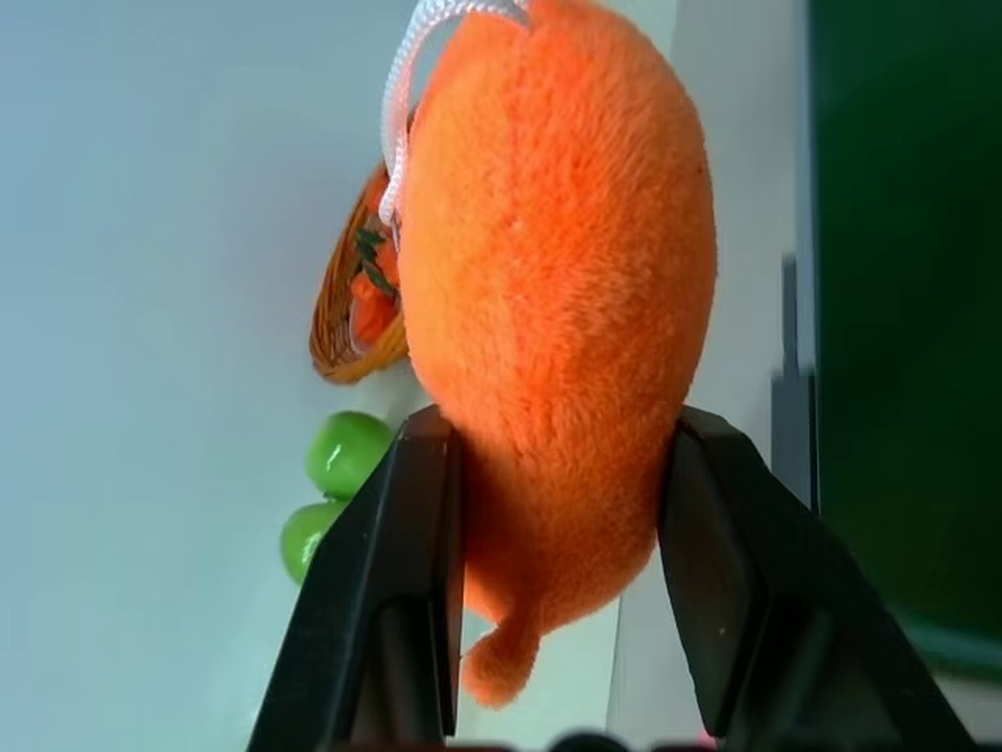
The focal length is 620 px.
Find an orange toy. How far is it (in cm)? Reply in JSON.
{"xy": [558, 246], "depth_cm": 7.2}
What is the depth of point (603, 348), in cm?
7.4
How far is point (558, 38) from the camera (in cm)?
7.4
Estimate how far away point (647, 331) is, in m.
0.075
